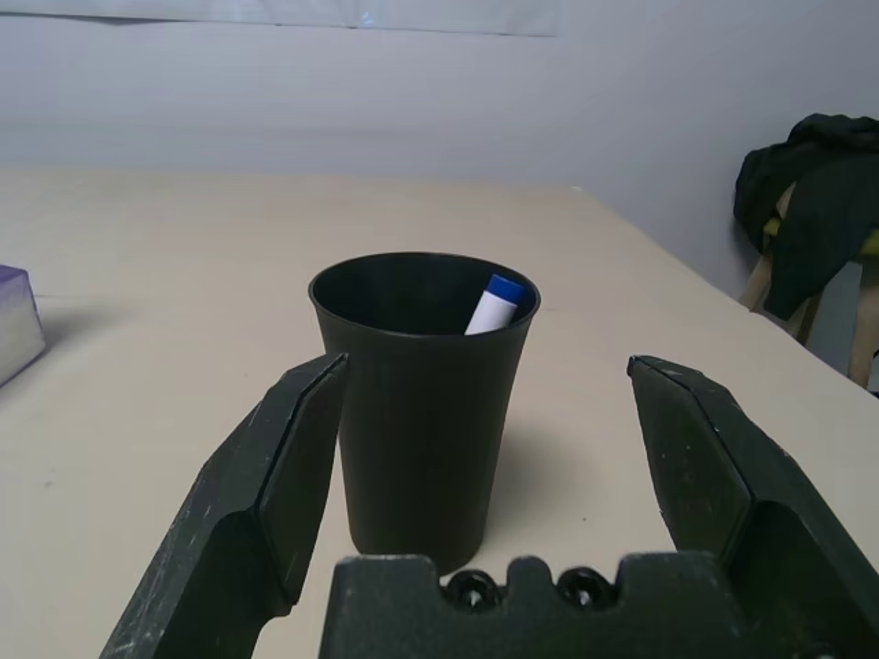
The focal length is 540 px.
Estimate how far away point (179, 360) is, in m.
0.371
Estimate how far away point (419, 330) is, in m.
0.236
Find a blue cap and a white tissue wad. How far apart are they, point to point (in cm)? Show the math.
Blue cap: at (501, 287), depth ≈ 20.9 cm
White tissue wad: at (22, 343), depth ≈ 35.4 cm
Gap across the image ≈ 29.9 cm
Depth gap = 35.4 - 20.9 = 14.5 cm
Distance = sqrt(gap across the image^2 + depth gap^2) = sqrt(29.9^2 + 14.5^2) = 33.2 cm
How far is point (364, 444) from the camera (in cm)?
19.4
